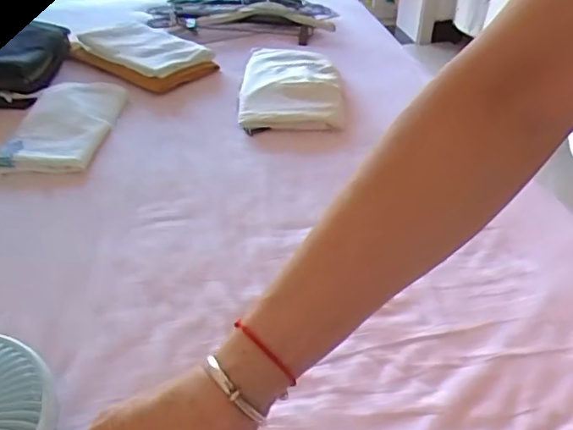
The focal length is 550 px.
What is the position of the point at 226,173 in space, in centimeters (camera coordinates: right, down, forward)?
(-8.7, -6.0, 79.9)

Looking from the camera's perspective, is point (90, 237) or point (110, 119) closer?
point (90, 237)

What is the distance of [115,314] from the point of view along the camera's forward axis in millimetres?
586

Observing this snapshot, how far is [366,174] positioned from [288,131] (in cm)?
60.0

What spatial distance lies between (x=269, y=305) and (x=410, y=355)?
11.70 inches

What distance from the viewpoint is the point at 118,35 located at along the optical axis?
1.080 meters

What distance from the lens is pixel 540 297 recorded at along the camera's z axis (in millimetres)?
611

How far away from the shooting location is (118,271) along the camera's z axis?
0.647m

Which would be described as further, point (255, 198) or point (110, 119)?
point (110, 119)

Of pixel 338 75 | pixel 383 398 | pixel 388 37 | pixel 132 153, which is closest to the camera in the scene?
pixel 383 398

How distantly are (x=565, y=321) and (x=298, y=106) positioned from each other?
500 millimetres

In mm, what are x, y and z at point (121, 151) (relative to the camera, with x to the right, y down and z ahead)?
(-250, -97, 839)

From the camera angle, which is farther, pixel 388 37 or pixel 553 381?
pixel 388 37

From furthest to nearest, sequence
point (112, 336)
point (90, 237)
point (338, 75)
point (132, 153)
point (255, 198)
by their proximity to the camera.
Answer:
1. point (338, 75)
2. point (132, 153)
3. point (255, 198)
4. point (90, 237)
5. point (112, 336)

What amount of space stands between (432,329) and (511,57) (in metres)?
0.367

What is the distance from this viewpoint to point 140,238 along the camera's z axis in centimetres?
68.6

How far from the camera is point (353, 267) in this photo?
0.301 m

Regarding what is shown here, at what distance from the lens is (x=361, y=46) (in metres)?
1.189

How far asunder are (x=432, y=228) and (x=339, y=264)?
0.055 m

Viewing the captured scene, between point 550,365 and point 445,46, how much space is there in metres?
1.857

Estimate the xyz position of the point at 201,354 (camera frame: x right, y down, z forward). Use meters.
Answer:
(-0.085, 0.139, 0.554)

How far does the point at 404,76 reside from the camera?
3.303ft

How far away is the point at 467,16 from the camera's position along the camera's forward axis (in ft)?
7.022
